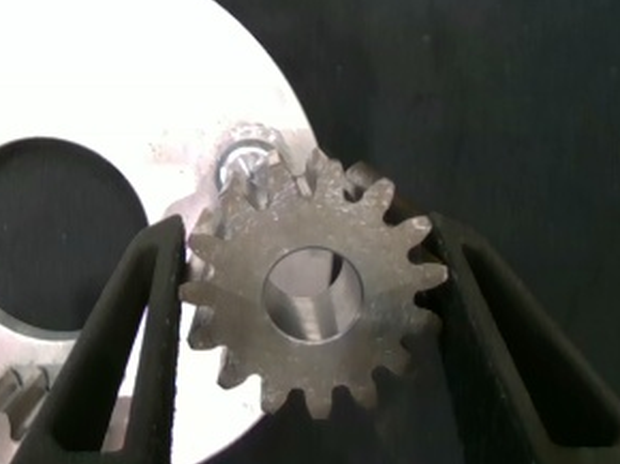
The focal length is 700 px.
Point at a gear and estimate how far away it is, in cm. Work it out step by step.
Location: (274, 246)
Edges: (235, 386), (387, 180)
Span in the image = sqrt((387 - 235)**2 + (386 - 180)**2) = 256 px
True span ~ 3.9 cm
Depth = focal length * true span / span in the image = 700 * 3.9 / 256 = 10.7 cm
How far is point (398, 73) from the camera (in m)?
0.161
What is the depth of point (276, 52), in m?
0.162
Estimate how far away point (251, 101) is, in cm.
15.9
